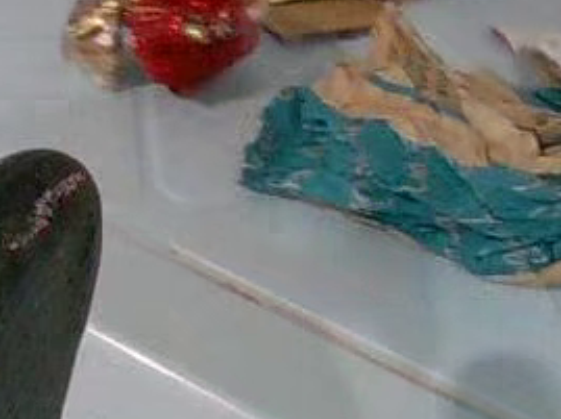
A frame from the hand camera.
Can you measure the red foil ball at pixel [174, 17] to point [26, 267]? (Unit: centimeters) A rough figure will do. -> 20
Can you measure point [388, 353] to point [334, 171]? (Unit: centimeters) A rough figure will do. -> 6
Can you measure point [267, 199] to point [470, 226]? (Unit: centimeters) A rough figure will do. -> 6
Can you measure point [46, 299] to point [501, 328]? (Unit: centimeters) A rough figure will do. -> 16
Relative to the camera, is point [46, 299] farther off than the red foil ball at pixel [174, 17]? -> no
